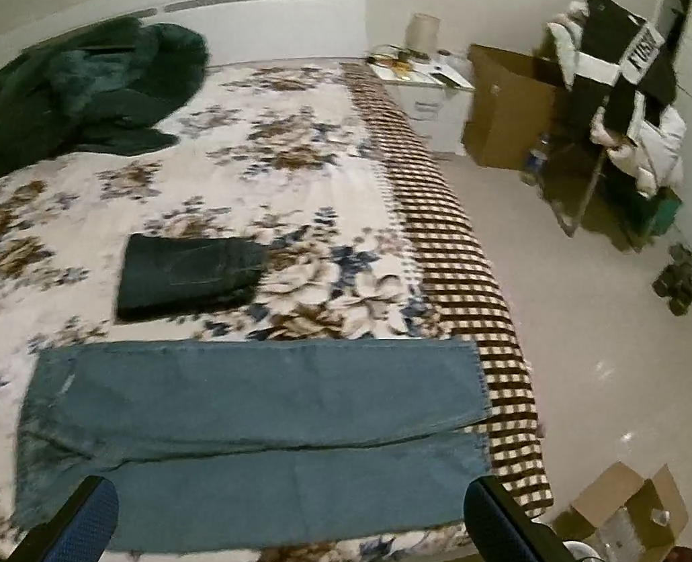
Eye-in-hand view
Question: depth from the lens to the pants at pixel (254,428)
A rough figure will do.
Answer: 23 in.

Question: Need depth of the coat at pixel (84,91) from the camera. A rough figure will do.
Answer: 39 in.

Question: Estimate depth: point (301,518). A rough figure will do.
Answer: 20 in.

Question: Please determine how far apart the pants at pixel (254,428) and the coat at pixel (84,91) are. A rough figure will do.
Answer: 44 in.

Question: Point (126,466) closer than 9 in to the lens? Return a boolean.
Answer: False

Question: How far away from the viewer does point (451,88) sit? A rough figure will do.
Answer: 66 in.

